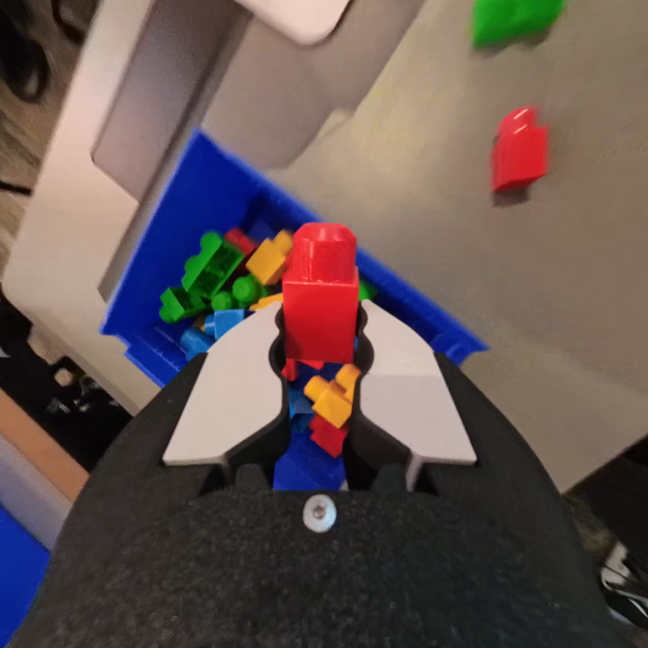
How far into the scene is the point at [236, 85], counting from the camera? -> 30.2 cm.
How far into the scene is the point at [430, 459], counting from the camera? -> 6.2 cm.
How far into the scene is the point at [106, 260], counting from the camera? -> 38.0 cm.
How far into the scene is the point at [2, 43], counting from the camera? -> 111.6 cm.
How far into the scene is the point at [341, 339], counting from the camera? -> 12.1 cm.
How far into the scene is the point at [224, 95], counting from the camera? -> 30.6 cm.
